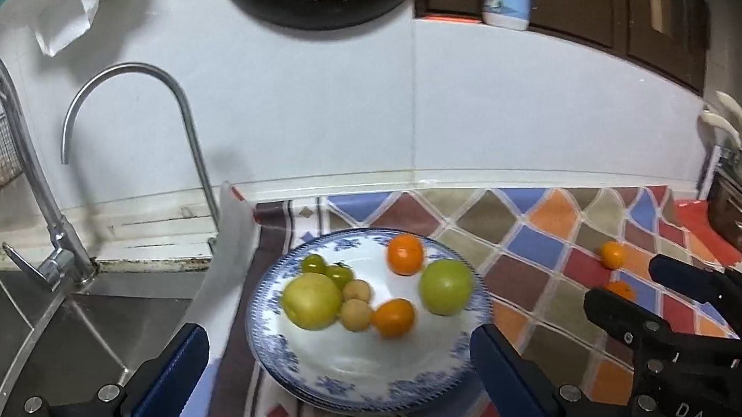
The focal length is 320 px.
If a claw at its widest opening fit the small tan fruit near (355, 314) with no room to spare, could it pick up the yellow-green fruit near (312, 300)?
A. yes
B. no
B

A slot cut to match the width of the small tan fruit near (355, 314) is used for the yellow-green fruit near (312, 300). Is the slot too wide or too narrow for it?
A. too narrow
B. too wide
A

